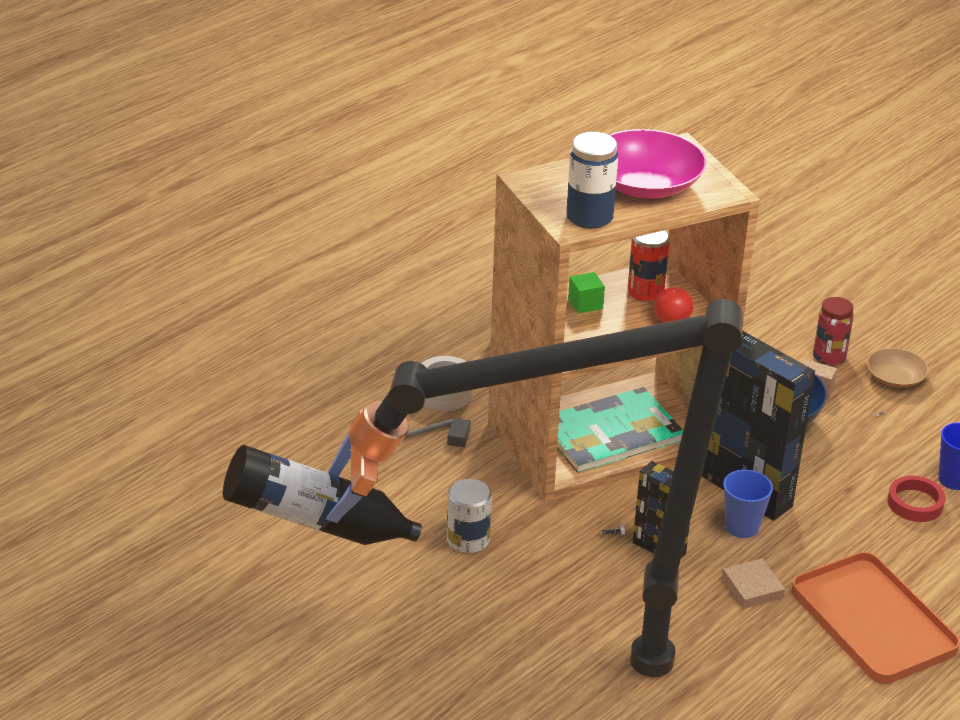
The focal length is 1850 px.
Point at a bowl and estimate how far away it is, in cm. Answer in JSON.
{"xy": [656, 163], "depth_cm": 314.8}
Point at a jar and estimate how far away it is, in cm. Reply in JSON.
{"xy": [833, 331], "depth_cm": 355.8}
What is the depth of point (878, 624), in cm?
303.6
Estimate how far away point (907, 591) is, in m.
3.084
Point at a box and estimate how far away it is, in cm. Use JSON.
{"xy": [753, 583], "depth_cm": 307.8}
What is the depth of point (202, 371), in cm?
354.7
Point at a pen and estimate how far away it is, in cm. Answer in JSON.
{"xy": [429, 428], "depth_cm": 341.0}
